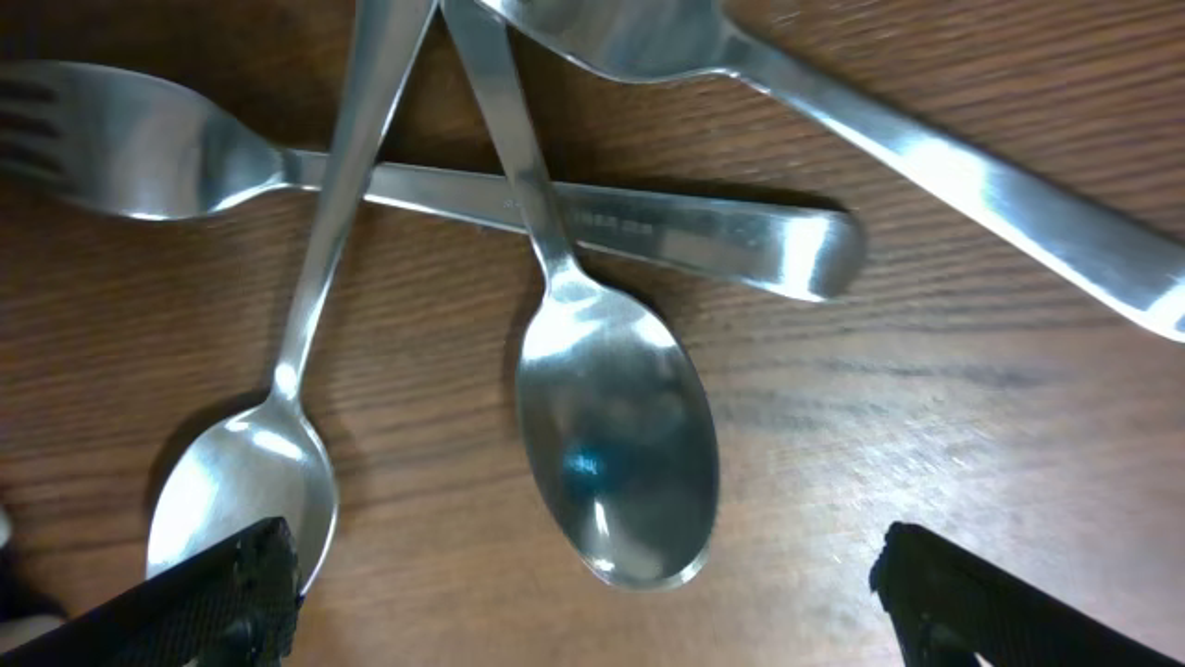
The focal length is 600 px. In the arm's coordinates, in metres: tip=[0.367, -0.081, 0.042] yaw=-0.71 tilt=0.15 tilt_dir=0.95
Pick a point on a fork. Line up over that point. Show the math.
Fork: at (117, 139)
Where the gripper would land: (589, 449)
Error right in the image ~ -0.099 m
Error up in the image ~ 0.063 m
Image right, in the arm's axes = (cos(yaw), sin(yaw)) = (cos(-0.71), sin(-0.71)) = (0.758, -0.652)
Image up, in the arm's axes = (-sin(yaw), cos(yaw)) = (0.652, 0.758)
Move = error right * image right + error up * image up = -0.099 * (0.758, -0.652) + 0.063 * (0.652, 0.758) = (-0.034, 0.112) m
Target = tip + move = (0.367, -0.081) + (-0.034, 0.112) = (0.333, 0.031) m
Distance to move = sqrt((-0.034)**2 + 0.112**2) = 0.117 m
Lined up before moving (within 0.02 m)? 0.117 >= 0.02, so no
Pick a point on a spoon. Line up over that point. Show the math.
Spoon: at (615, 417)
Where the gripper would land: (589, 449)
Error right in the image ~ 0.005 m
Error up in the image ~ 0.006 m
Image right, in the arm's axes = (cos(yaw), sin(yaw)) = (cos(-0.71), sin(-0.71)) = (0.758, -0.652)
Image up, in the arm's axes = (-sin(yaw), cos(yaw)) = (0.652, 0.758)
Move = error right * image right + error up * image up = 0.005 * (0.758, -0.652) + 0.006 * (0.652, 0.758) = (0.008, 0.001) m
Target = tip + move = (0.367, -0.081) + (0.008, 0.001) = (0.375, -0.080) m
Distance to move = sqrt(0.008**2 + 0.001**2) = 0.008 m
Lined up before moving (within 0.02 m)? 0.008 < 0.02, so yes
